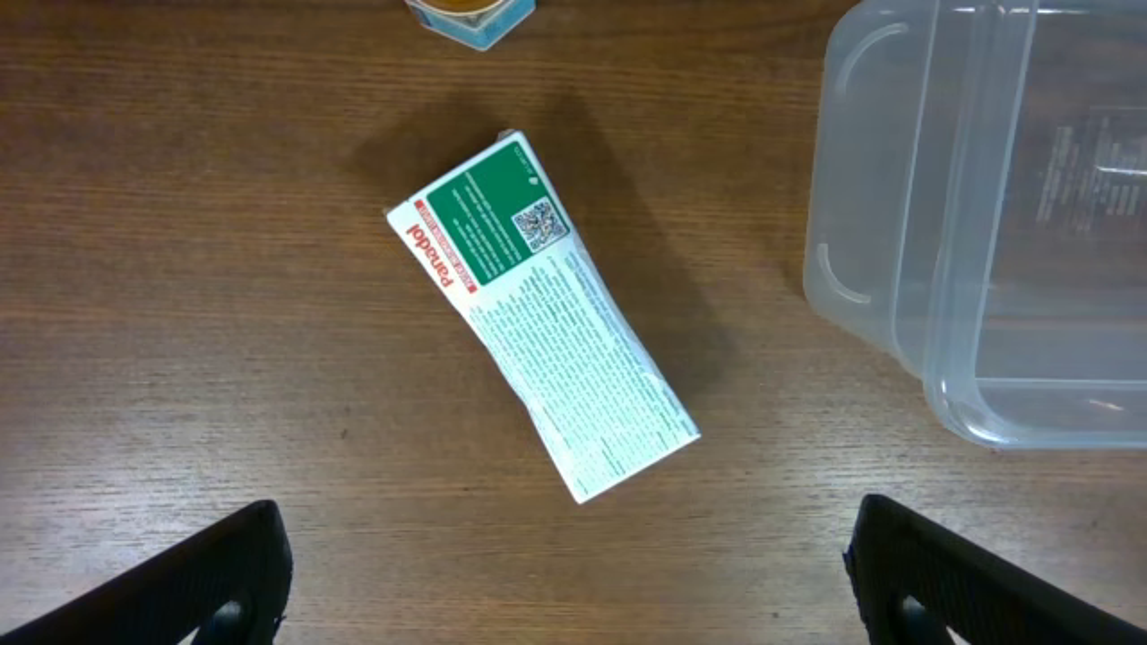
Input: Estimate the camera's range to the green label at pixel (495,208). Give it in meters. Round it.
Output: 0.19 m
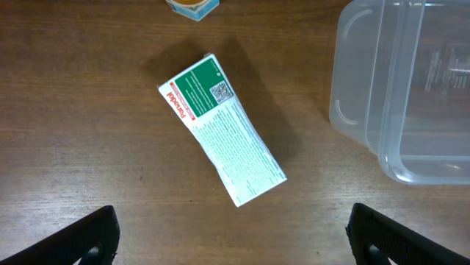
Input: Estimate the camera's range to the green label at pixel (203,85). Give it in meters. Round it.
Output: 0.18 m
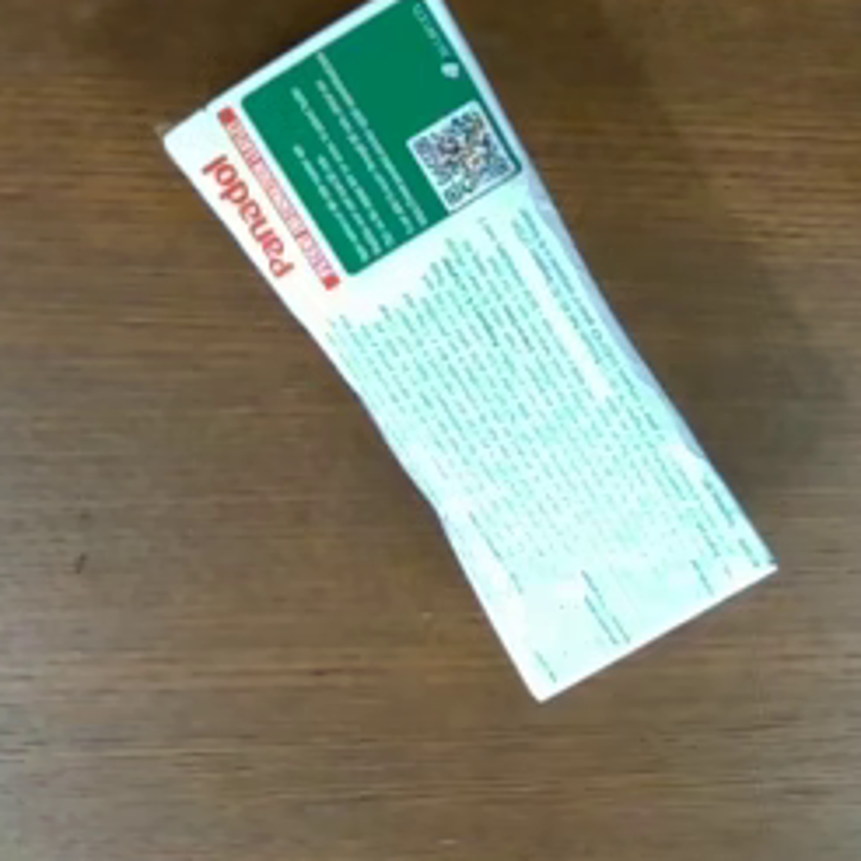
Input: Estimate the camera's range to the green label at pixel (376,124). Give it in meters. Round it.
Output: 0.18 m
